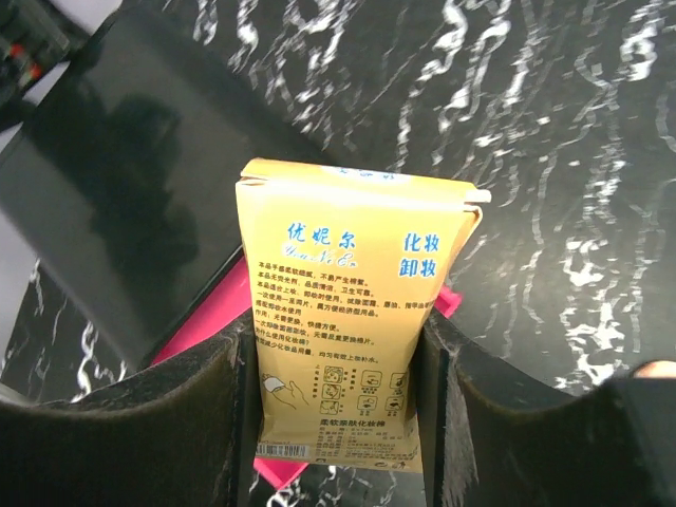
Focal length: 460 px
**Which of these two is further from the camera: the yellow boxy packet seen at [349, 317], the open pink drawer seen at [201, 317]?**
open pink drawer

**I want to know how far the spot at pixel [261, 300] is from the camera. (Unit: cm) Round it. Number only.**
11

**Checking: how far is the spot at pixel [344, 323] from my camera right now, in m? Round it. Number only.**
0.11

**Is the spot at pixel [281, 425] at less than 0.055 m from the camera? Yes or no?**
no

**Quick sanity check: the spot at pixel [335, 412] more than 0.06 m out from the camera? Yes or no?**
yes

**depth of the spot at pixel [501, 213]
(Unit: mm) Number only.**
414

